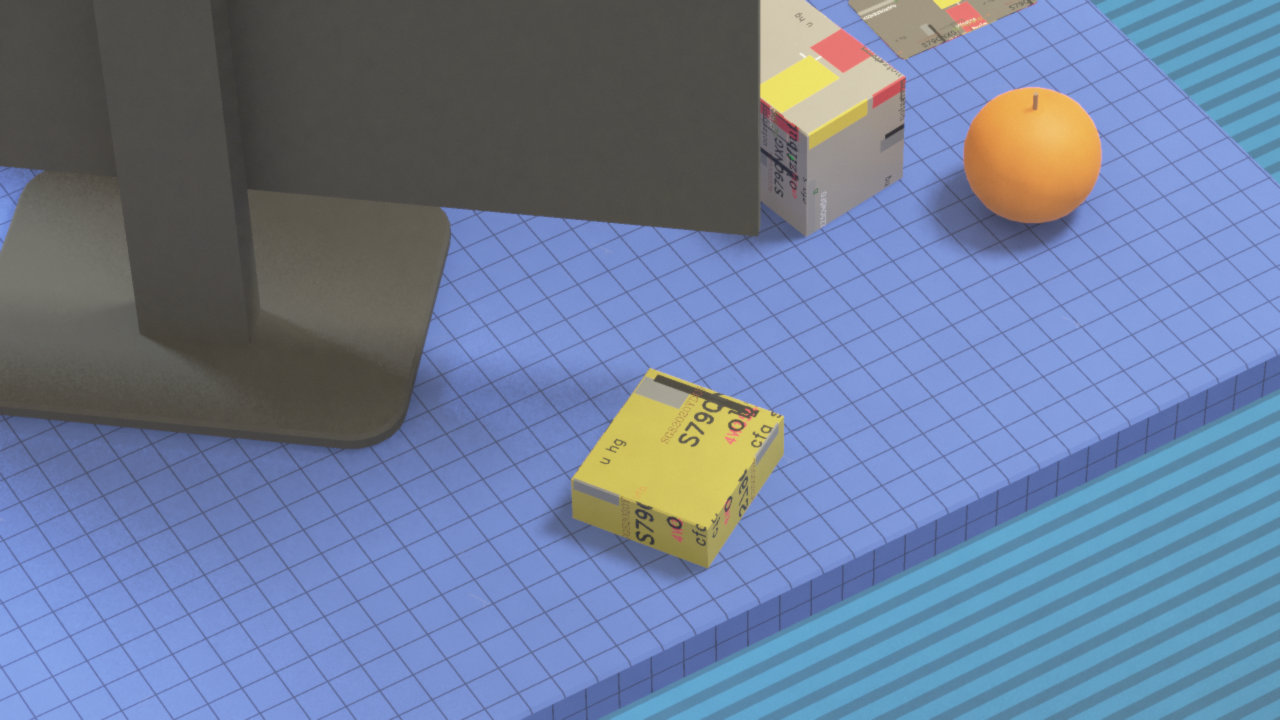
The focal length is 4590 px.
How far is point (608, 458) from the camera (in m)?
2.151
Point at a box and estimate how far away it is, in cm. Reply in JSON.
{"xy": [678, 467], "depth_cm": 214.6}
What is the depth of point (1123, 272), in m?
2.270
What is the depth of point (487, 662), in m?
2.103
